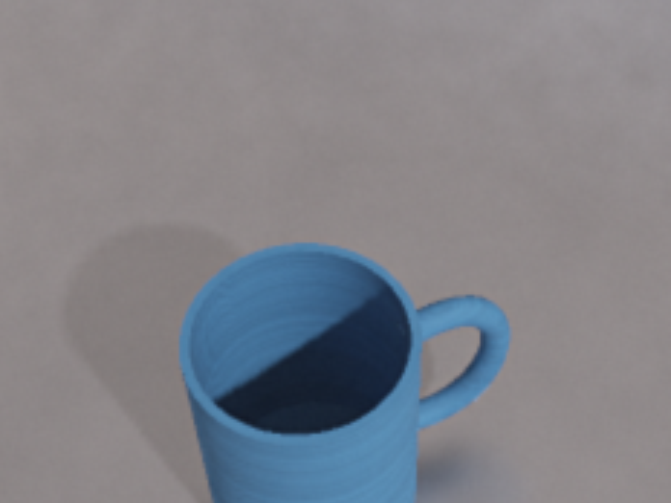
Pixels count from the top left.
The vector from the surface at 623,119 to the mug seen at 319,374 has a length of nineteen centimetres.
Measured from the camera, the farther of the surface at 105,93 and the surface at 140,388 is the surface at 105,93.
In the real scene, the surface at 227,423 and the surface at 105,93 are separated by twenty-five centimetres, point to point.
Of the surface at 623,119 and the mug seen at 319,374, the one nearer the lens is the mug seen at 319,374.
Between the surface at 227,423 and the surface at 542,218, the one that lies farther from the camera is the surface at 542,218.
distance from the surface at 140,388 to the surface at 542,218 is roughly seventeen centimetres
